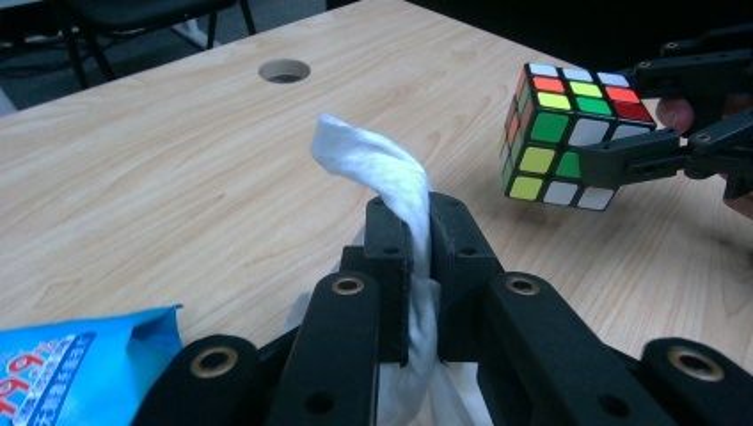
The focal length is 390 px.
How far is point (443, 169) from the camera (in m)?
0.289
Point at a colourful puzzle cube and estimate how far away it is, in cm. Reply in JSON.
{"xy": [576, 109], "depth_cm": 17.7}
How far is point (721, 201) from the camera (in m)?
0.287
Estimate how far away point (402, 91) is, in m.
0.362
